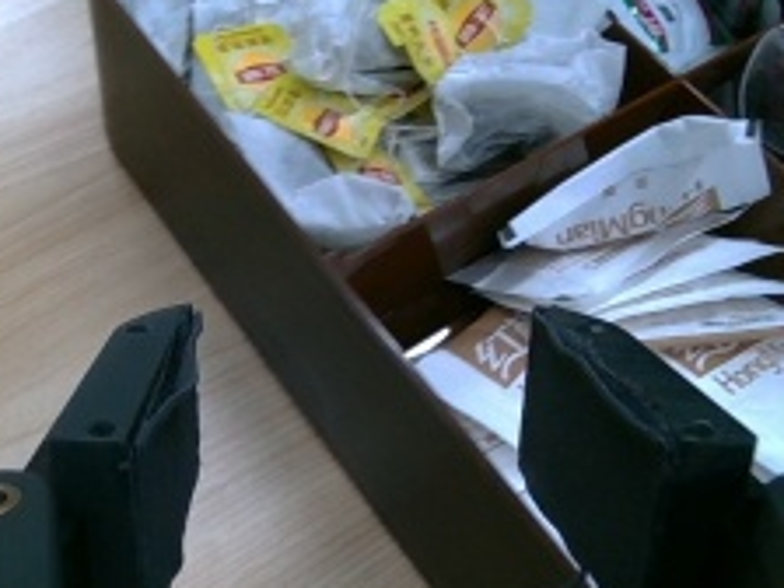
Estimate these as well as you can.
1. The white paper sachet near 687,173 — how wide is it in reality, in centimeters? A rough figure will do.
2
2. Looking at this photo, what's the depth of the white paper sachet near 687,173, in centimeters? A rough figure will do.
18
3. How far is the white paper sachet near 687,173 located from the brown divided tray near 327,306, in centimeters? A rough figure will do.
10
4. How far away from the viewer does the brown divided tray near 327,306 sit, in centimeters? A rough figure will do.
15
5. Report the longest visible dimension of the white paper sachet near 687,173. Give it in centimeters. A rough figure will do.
6
